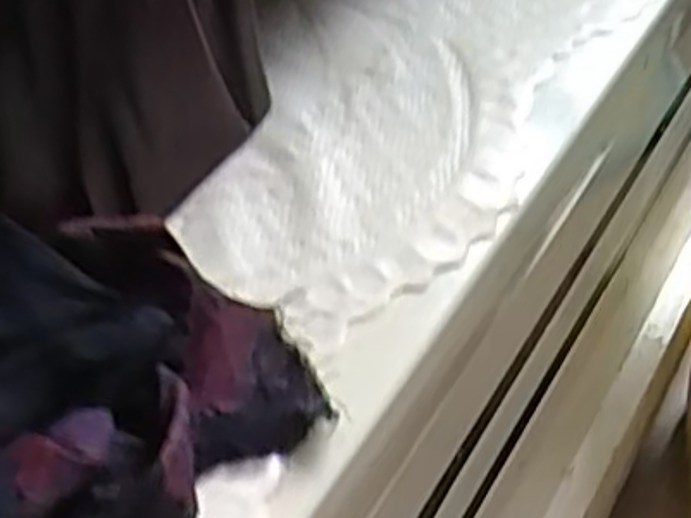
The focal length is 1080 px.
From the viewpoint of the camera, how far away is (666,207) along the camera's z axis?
26.63 inches

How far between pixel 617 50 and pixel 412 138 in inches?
2.73

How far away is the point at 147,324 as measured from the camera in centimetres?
21.2

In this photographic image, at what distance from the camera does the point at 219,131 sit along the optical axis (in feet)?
0.884

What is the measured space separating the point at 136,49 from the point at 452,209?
0.081m

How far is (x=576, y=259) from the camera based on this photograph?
1.600ft

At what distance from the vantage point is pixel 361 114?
0.951 feet

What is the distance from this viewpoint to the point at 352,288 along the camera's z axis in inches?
9.51

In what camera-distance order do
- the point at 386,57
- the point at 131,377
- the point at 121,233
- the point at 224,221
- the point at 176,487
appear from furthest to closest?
the point at 386,57 > the point at 224,221 > the point at 121,233 > the point at 131,377 > the point at 176,487

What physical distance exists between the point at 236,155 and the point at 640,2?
0.442ft

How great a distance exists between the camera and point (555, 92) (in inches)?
11.43

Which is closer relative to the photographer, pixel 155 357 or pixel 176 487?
pixel 176 487

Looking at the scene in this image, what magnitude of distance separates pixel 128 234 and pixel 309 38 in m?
0.110

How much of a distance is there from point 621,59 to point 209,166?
12.0 centimetres

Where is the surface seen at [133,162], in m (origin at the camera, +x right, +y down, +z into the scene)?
(-0.048, -0.022, 0.250)

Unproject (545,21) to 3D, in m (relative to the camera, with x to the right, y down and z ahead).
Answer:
(0.058, -0.069, 0.312)

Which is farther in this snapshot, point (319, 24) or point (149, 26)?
point (319, 24)

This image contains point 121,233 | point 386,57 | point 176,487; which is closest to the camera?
point 176,487

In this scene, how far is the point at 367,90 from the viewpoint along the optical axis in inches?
11.63

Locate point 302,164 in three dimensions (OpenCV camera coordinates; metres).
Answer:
(-0.011, -0.024, 0.274)

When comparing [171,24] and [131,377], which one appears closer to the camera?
[131,377]

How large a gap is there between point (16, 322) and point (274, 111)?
105mm

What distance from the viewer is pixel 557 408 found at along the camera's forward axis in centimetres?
70.6
